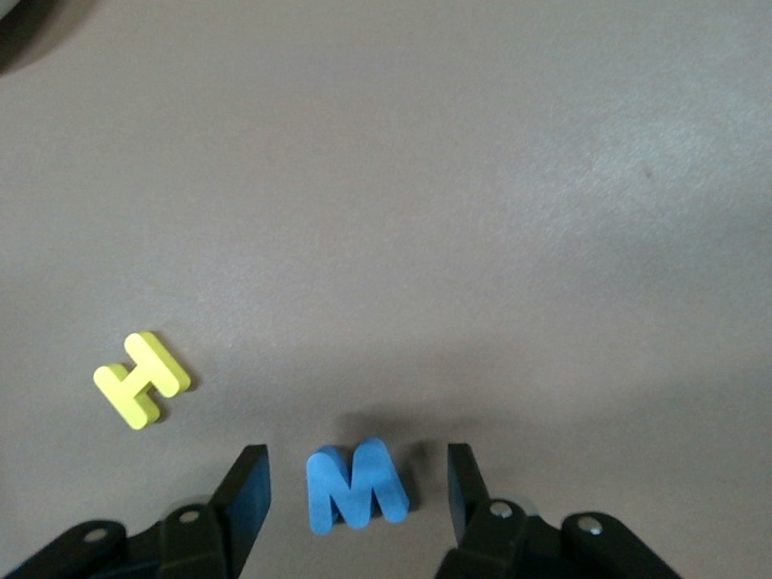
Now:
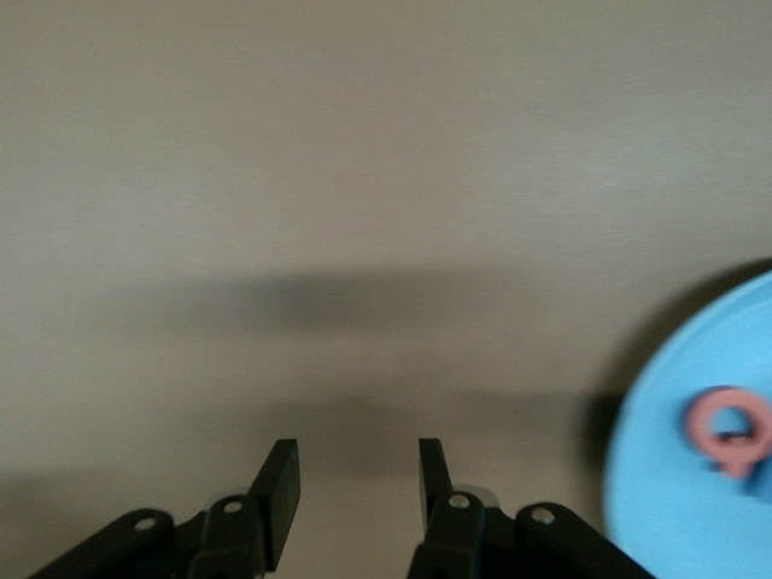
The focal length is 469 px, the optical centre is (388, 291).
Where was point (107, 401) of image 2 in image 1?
[524, 362]
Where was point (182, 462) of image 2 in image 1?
[672, 423]
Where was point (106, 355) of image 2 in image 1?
[511, 292]
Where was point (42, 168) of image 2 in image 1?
[364, 59]
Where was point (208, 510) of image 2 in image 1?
on the gripper
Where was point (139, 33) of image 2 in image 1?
out of view
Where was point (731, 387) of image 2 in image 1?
out of view
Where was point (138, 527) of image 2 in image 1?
on the gripper
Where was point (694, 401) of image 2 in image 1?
out of view
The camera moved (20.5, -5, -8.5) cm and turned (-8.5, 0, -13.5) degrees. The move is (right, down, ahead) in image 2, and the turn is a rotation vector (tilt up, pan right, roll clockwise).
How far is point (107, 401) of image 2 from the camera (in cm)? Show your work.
Match in image 1: (524, 362)
Lens distortion: small
Corrected for the turn = (524, 362) rotated by (8.5, 0, 13.5) degrees = (510, 322)
Shift in x = 510 - 107 = 403 px
Pixels from centre = 510 - 388 = 122 px
Depth = (focal length * move right - pixels from centre * move ahead) / shift = (469 * 20.5 - 122 * (-8.5)) / 403 = (9614.5 - (-1037)) / 403 = 10651.5 / 403 = 26.4 cm
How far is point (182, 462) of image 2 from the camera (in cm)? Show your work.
Match in image 1: (672, 423)
Lens distortion: small
Corrected for the turn = (672, 423) rotated by (8.5, 0, 13.5) degrees = (632, 410)
Shift in x = 632 - 182 = 450 px
Pixels from centre = 632 - 388 = 244 px
Depth = (focal length * move right - pixels from centre * move ahead) / shift = (469 * 20.5 - 244 * (-8.5)) / 450 = (9614.5 - (-2074)) / 450 = 11688.5 / 450 = 26.0 cm
